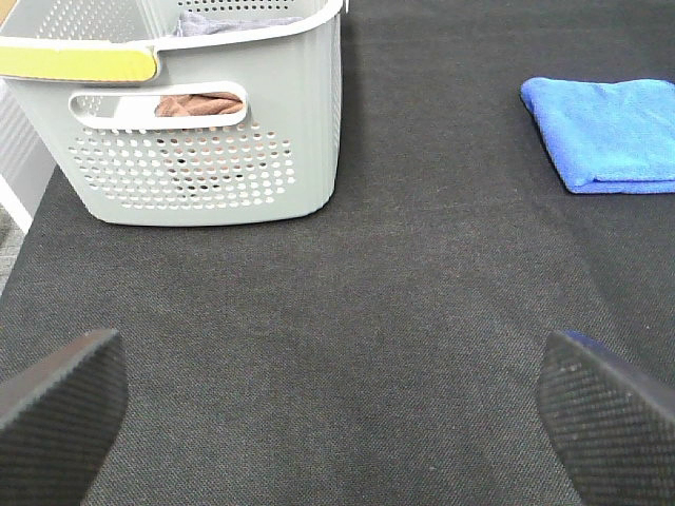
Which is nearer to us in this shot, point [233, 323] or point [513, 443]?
point [513, 443]
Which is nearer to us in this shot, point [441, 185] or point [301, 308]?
point [301, 308]
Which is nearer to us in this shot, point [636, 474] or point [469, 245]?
point [636, 474]
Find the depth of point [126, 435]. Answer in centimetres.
34.2 centimeters
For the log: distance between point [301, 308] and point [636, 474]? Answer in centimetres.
32.7 centimeters
